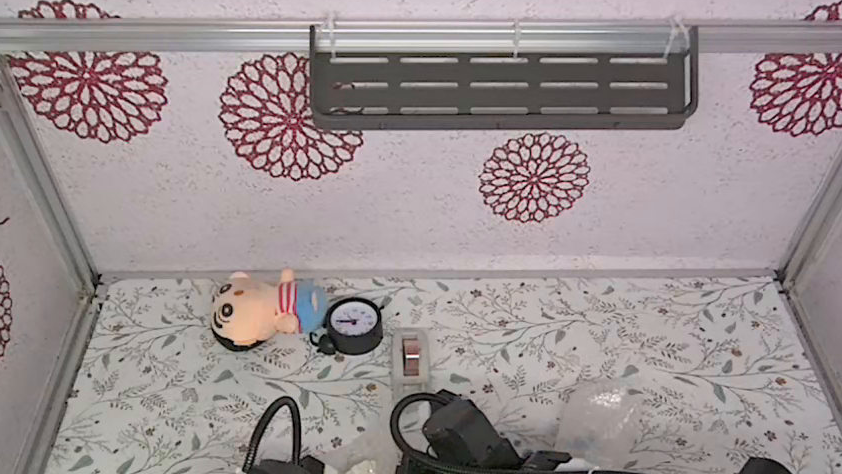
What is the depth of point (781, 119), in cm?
107.2
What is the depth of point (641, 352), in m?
1.141
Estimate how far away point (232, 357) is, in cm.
112.8
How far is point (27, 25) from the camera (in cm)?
93.6
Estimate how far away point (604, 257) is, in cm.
126.7
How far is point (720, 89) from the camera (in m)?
1.031
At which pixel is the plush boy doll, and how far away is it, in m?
(245, 313), 1.083 m
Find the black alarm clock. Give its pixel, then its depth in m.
(352, 325), 1.137 m
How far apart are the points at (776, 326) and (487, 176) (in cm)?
51.6
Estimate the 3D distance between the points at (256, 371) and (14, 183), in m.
0.437
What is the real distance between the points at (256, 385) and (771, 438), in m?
0.741
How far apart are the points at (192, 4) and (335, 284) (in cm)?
46.7
